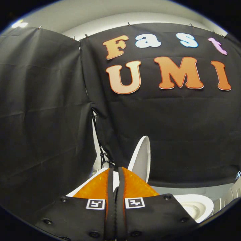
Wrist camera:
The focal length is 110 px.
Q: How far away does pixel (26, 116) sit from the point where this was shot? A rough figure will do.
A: ~55 cm.
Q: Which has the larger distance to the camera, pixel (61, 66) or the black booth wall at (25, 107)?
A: Pixel (61, 66).
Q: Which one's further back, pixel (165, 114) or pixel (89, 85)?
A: Pixel (89, 85).
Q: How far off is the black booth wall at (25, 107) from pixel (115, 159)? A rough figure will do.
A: ~135 cm.
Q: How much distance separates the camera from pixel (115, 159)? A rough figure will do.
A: ~150 cm.
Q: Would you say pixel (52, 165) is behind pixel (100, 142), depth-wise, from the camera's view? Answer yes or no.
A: No.
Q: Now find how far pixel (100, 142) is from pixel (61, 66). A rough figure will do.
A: ~117 cm.
